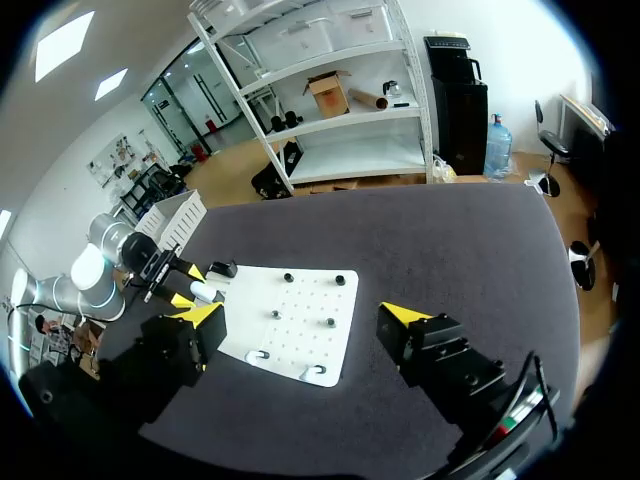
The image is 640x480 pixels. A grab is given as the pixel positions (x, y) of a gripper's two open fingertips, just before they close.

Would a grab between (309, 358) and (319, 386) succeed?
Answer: Yes

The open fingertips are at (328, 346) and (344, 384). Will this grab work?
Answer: No

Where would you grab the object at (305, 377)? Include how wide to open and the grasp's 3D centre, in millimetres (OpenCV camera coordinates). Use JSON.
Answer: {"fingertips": [[307, 361], [320, 384]], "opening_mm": 34, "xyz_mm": [7, 164, 209]}

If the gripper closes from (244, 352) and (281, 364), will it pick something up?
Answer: Yes

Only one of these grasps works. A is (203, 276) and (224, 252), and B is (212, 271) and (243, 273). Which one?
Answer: B

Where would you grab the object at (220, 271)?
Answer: [[225, 284], [227, 261]]

